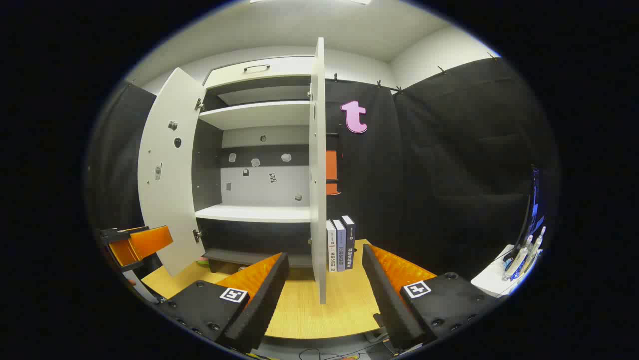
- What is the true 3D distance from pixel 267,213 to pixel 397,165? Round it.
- 94cm
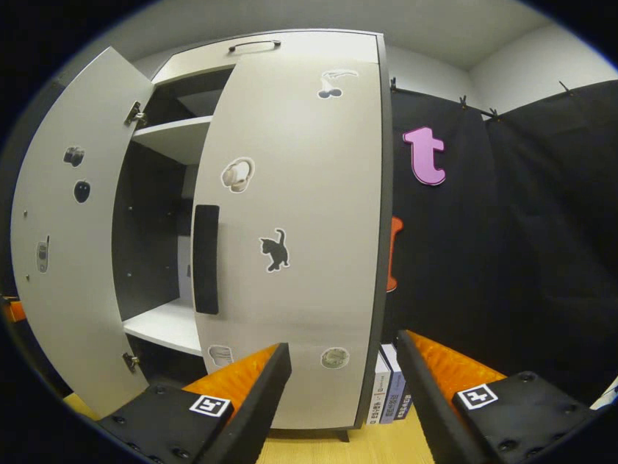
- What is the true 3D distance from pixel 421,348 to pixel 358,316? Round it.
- 21cm
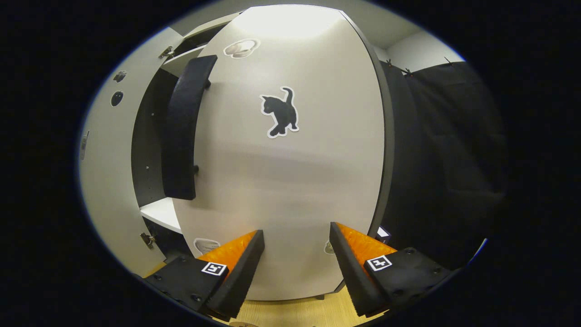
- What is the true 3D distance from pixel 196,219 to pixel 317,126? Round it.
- 19cm
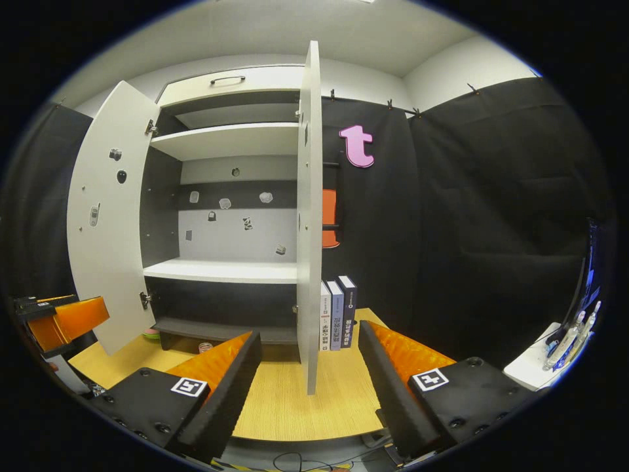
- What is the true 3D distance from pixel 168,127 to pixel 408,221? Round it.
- 122cm
